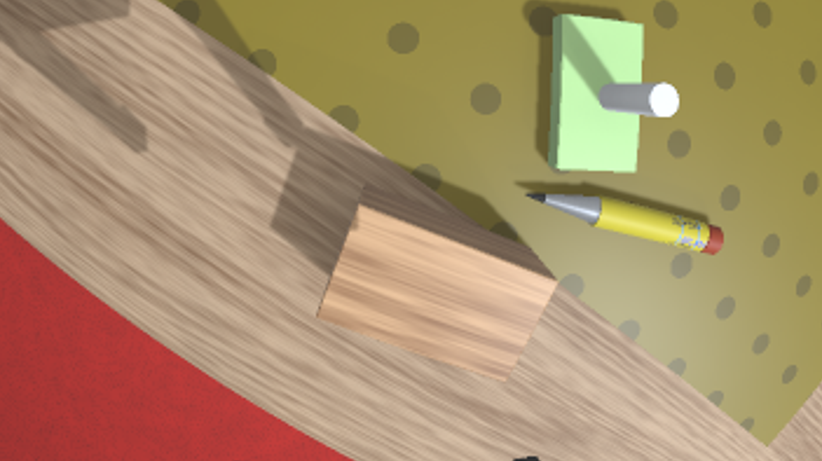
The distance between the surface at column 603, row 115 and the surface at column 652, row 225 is 6.0 centimetres.
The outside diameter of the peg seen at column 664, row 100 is 1.3 centimetres.
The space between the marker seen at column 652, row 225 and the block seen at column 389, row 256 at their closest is 2.3 centimetres.
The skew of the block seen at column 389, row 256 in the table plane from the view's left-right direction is 22 deg.
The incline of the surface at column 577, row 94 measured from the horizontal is 0 deg.
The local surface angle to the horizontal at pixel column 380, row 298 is 0 deg.
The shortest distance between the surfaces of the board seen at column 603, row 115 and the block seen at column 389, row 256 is 4.1 centimetres.
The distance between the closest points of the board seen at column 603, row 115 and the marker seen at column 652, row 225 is 1.2 centimetres.
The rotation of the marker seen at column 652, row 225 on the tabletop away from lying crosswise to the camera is 12 deg.
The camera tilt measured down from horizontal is 75 deg.
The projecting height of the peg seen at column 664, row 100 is 5.1 centimetres.
